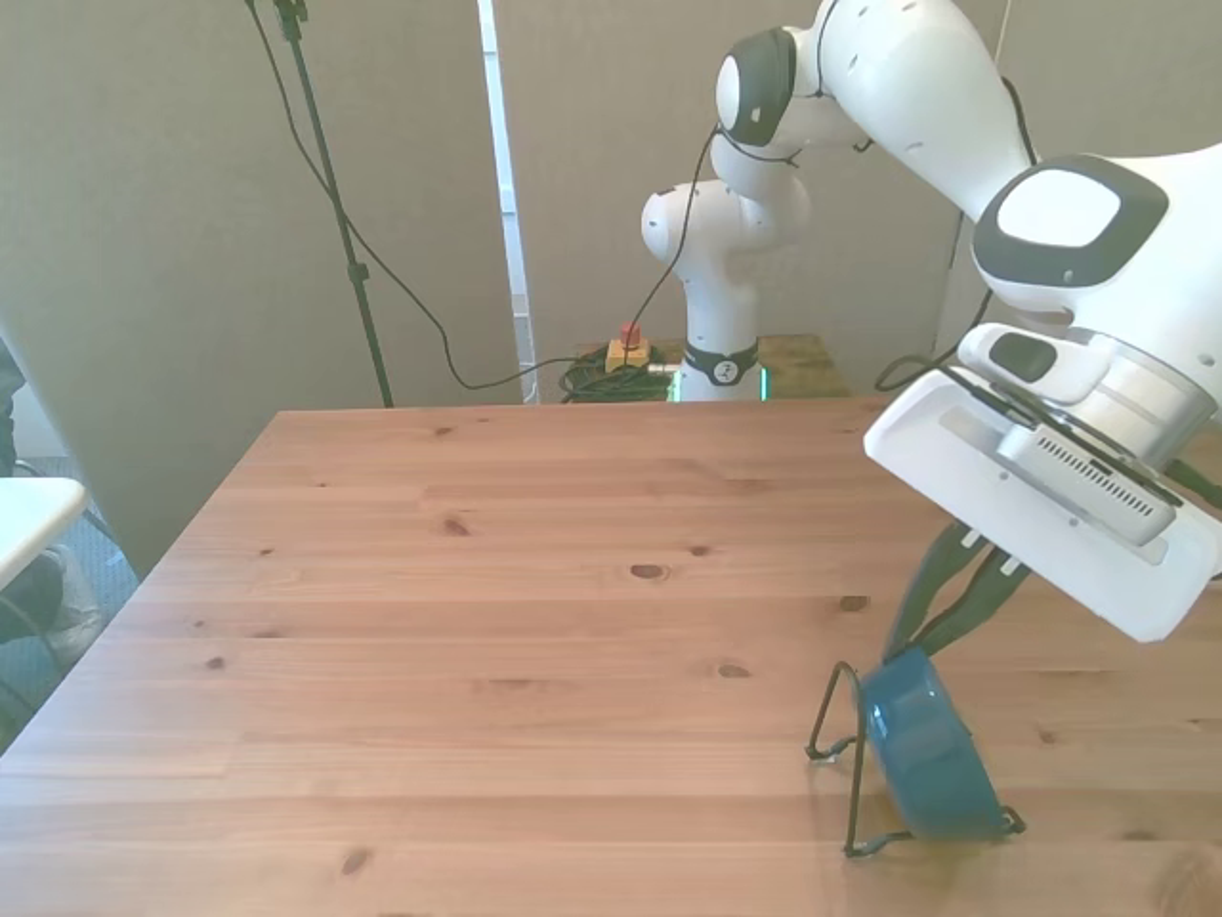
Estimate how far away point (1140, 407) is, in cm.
38.7
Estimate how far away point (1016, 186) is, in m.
0.460
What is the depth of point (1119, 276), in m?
0.409
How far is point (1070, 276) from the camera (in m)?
0.423
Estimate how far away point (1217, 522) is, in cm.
41.3
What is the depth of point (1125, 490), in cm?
41.3
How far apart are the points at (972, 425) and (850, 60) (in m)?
0.356
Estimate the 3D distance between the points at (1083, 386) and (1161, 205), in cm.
10.8
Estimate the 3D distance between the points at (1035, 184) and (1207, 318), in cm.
12.7
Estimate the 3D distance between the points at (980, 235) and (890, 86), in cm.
18.6
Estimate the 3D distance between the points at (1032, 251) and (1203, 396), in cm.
11.9
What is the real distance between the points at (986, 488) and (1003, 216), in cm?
17.0
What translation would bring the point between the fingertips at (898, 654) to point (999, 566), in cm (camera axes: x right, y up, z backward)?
4.8, 6.0, 3.1
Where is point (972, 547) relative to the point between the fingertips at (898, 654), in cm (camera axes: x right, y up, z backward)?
3.4, 7.1, 2.7
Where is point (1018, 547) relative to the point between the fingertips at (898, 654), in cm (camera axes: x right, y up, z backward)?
5.4, 7.3, 4.1
